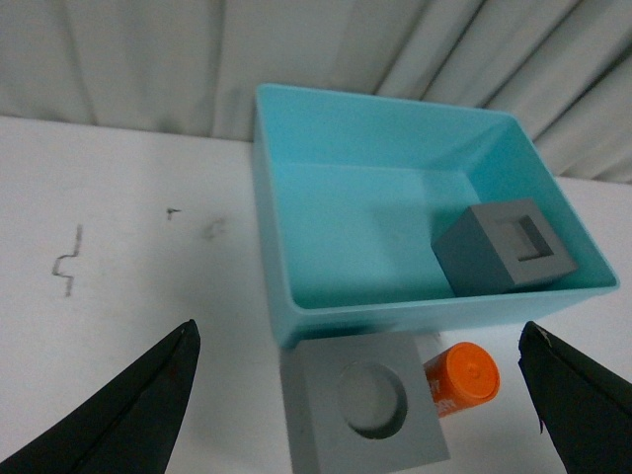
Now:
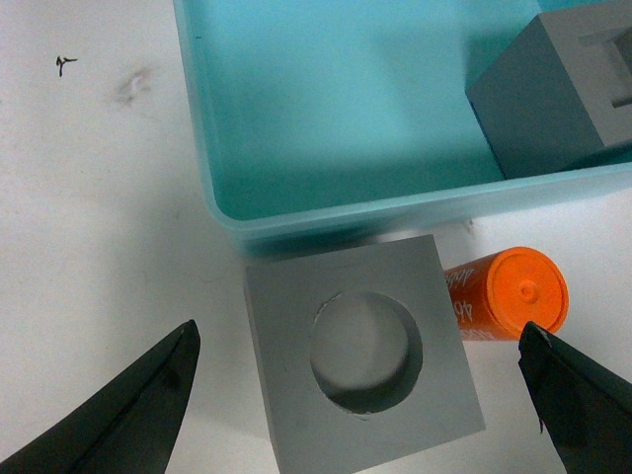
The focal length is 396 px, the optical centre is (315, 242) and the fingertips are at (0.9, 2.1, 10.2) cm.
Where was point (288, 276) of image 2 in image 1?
[325, 347]
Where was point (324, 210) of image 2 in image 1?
[351, 307]
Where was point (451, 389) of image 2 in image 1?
[427, 429]
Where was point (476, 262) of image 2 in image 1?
[440, 354]
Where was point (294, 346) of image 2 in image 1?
[328, 391]
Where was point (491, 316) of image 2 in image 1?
[451, 386]
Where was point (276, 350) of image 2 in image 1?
[317, 393]
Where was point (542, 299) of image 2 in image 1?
[482, 376]
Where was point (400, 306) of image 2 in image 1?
[393, 374]
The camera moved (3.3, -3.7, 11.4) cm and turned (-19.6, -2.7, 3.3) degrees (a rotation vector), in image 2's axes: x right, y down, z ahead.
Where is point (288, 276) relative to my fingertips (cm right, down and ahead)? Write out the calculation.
Same point in image 1: (325, 347)
Lens distortion: small
With the camera's turn undone = (325, 347) rotated by (19.6, 2.7, -3.3) degrees = (345, 208)
Shift in y = 208 - 276 = -68 px
Pixels from centre = 208 - 242 = -34 px
Depth = (focal length * move down - pixels from centre * move ahead) / shift = (396 * (-3.7) - (-34) * 11.4) / (-68) = (-1465.2 - (-387.6)) / (-68) = -1077.6 / (-68) = 15.8 cm
Right of the camera = (x - centre x) * depth / focal length = (288 - 315) * 15.8 / 396 = -1.1 cm
Down from the camera = (y - centre y) * depth / focal length = (276 - 242) * 15.8 / 396 = 1.4 cm
Offset = (right, down, depth) - fingertips = (-1.1, 1.4, 15.8) - (0.9, 2.1, 10.2) = (-2.0, -0.7, 5.6) cm
Between the fingers? no
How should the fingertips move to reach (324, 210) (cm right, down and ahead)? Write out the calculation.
Same point in image 1: (351, 307)
Lens distortion: small
With the camera's turn undone = (351, 307) rotated by (19.6, 2.7, -3.3) degrees = (370, 167)
Shift in x = 370 - 324 = 46 px
Pixels from centre = 370 - 315 = 55 px
Depth = (focal length * move right - pixels from centre * move ahead) / shift = (396 * 3.3 - 55 * 11.4) / 46 = (1306.8 - 627) / 46 = 679.8 / 46 = 14.8 cm
Right of the camera = (x - centre x) * depth / focal length = (324 - 315) * 14.8 / 396 = 0.3 cm
Down from the camera = (y - centre y) * depth / focal length = (210 - 242) * 14.8 / 396 = -1.2 cm
Offset = (right, down, depth) - fingertips = (0.3, -1.2, 14.8) - (0.9, 2.1, 10.2) = (-0.6, -3.3, 4.6) cm
Between the fingers? no
